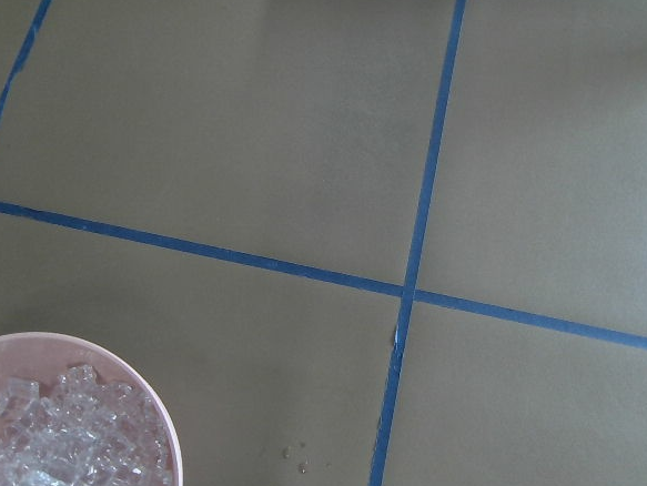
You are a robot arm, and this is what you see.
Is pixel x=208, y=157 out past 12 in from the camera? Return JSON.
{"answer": true}
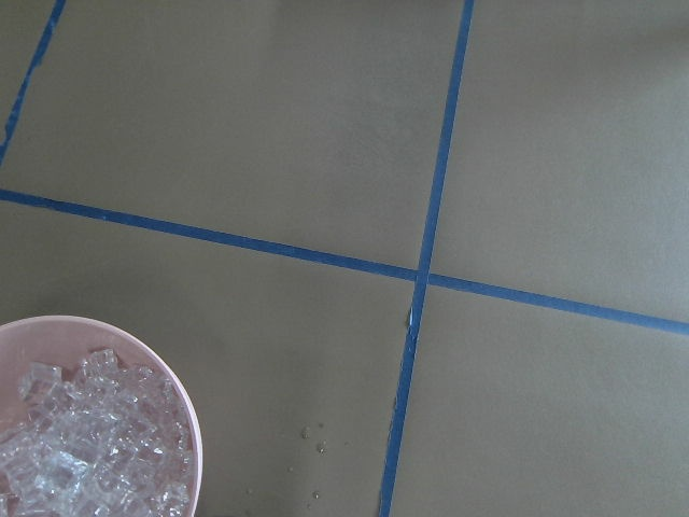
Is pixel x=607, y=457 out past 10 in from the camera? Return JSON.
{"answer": true}
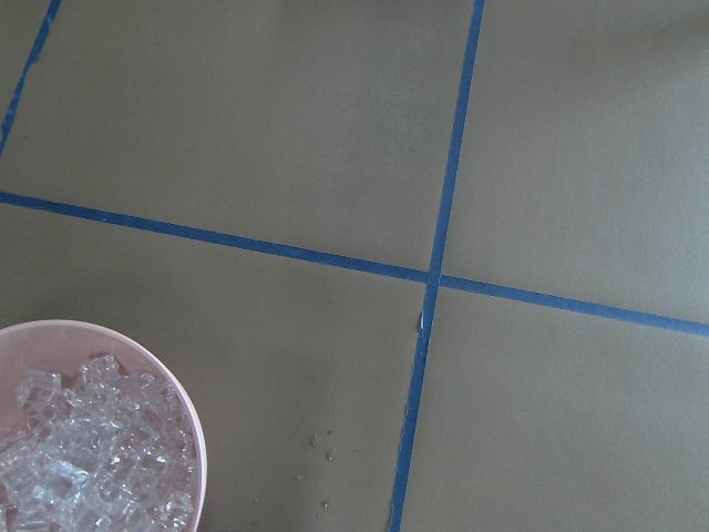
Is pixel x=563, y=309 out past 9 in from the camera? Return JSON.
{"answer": true}
